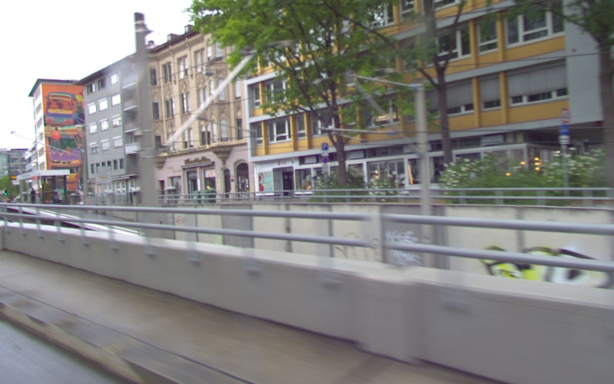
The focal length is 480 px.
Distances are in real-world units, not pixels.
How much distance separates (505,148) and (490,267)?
1785 cm

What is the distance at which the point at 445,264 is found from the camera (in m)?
12.6

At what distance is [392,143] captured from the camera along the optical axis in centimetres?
3220

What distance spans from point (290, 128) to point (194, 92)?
49.7ft

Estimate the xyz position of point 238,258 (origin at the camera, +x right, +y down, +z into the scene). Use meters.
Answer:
(-2.66, 2.52, 18.71)

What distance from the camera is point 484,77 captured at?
2809 centimetres

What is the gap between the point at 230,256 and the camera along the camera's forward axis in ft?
62.7

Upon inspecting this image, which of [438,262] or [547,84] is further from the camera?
[547,84]

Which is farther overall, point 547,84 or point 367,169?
point 367,169

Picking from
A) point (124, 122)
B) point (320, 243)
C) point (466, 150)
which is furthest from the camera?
point (124, 122)

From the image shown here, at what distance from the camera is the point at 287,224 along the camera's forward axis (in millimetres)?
16648

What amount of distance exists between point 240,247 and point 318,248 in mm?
4103

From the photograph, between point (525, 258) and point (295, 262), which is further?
point (295, 262)

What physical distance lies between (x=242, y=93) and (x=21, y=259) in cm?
3607

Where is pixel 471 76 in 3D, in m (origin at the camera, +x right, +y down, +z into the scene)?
(9.59, -6.57, 28.13)

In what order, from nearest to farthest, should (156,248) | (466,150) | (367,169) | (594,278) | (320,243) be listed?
(594,278), (320,243), (156,248), (466,150), (367,169)

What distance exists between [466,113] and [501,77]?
292 cm

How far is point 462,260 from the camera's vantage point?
12225 millimetres

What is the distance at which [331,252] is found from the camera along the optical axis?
50.0 feet

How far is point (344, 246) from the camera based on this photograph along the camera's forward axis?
14.9 m

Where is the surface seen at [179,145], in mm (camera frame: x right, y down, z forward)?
(-13680, -4864, 51580)

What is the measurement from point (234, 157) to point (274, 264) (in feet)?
95.0

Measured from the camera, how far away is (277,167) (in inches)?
1619
